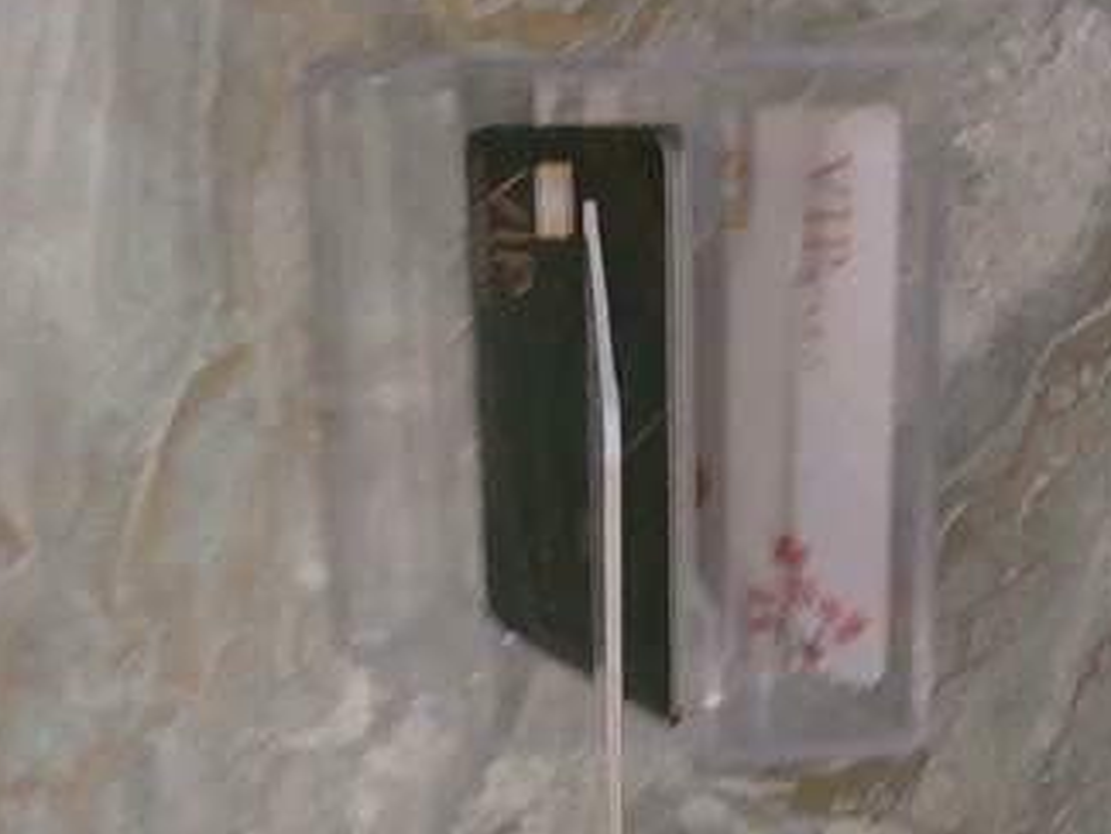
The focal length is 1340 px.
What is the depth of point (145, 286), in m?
0.221
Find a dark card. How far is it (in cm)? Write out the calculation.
Location: (533, 173)
Endpoints: (567, 659), (572, 127)
Span in pixels = √((572 − 567)² + (659 − 127)²) = 532 px
Real span ≈ 8.5 cm
Depth = focal length × real span ÷ span in pixels = 1340 × 8.5 ÷ 532 = 21.4 cm
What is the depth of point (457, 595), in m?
0.245
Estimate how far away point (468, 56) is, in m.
0.225
